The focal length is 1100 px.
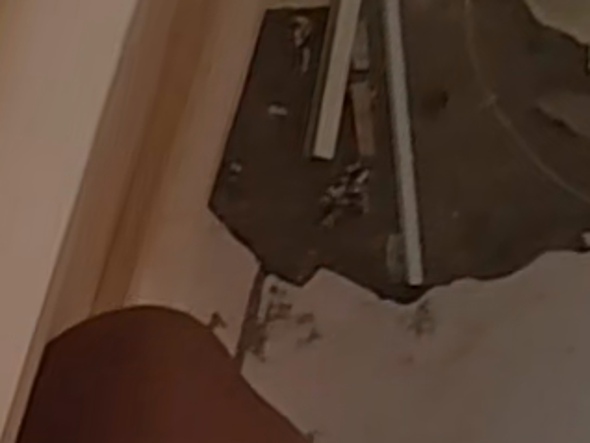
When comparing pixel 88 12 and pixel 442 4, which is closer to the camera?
pixel 88 12

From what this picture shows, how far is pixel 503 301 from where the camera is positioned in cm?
72.6

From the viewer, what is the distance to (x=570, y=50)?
77.4cm

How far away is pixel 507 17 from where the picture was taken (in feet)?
2.555

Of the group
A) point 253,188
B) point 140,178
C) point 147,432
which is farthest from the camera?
point 253,188

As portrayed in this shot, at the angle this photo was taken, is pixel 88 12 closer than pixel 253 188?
Yes

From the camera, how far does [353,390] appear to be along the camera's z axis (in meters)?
0.700

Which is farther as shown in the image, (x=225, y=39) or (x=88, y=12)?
(x=225, y=39)

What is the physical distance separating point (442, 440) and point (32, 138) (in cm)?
43.1

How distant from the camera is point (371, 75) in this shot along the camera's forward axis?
76.4 cm

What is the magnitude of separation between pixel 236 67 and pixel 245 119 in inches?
1.66

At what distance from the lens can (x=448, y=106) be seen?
755 millimetres

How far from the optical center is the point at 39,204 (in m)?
0.328

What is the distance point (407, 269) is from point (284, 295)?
82 millimetres

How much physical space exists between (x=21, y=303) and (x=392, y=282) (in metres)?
0.434

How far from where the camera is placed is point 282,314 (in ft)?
2.344

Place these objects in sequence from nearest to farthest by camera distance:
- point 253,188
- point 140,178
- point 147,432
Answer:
1. point 147,432
2. point 140,178
3. point 253,188

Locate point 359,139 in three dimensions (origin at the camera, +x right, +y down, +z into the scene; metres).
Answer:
(0.042, -0.054, 0.750)

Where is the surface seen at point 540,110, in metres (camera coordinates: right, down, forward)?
(0.163, -0.073, 0.766)

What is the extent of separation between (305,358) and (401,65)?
0.687 feet

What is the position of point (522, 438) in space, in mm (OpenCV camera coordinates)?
(142, 137, 697)

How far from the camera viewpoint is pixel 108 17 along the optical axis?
34.1 cm

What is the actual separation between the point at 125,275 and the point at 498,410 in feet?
0.823
